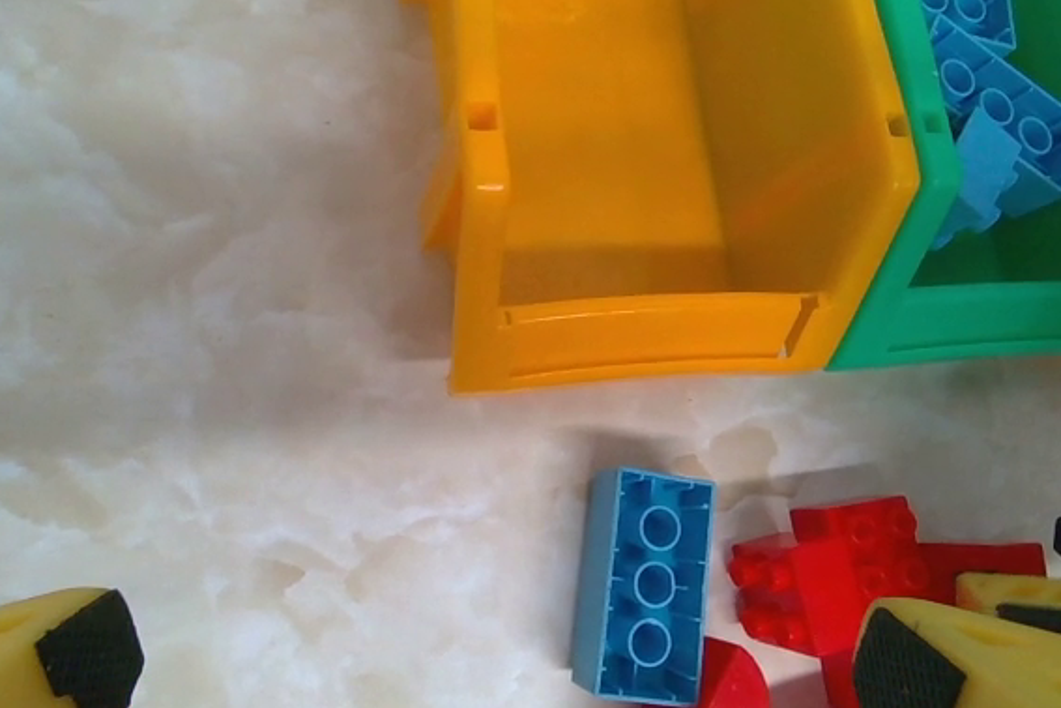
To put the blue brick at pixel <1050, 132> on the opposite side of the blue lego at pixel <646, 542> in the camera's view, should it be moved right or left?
left

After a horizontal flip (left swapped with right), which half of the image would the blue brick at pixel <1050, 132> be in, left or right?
left

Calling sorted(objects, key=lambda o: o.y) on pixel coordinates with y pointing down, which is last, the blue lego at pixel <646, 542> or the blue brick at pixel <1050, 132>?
the blue lego

